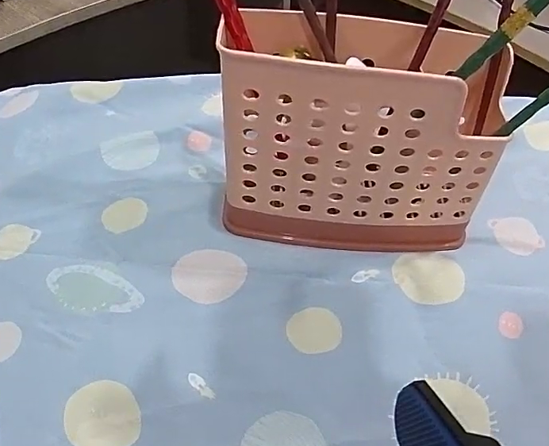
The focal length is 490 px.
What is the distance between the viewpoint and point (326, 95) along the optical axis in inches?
10.22

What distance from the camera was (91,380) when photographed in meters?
0.263

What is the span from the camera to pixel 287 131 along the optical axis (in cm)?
28.2

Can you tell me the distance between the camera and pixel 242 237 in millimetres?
348

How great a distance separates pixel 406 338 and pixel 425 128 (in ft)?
0.424

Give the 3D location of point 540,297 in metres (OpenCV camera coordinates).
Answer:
(0.201, 0.052, 0.323)

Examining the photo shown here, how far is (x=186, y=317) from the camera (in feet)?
0.982

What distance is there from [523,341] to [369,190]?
0.150 meters

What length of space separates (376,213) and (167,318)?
0.155 m

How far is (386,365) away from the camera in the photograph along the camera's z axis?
28.7 cm

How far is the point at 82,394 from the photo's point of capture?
257 mm

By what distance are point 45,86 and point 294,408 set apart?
0.393 metres

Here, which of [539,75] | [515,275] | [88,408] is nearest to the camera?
[88,408]

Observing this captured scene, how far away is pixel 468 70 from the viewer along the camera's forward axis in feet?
0.800

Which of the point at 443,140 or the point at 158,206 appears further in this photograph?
the point at 158,206

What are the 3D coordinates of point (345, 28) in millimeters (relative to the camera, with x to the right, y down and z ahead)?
(48, -122, 293)

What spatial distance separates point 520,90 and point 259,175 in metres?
0.589

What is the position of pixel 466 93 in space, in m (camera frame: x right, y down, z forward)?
(0.108, -0.071, 0.251)

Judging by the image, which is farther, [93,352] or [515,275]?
[515,275]

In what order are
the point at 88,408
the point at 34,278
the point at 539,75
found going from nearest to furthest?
the point at 88,408 < the point at 34,278 < the point at 539,75

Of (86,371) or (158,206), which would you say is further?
(158,206)

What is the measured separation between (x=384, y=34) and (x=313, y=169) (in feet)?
0.328

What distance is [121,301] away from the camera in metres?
0.303
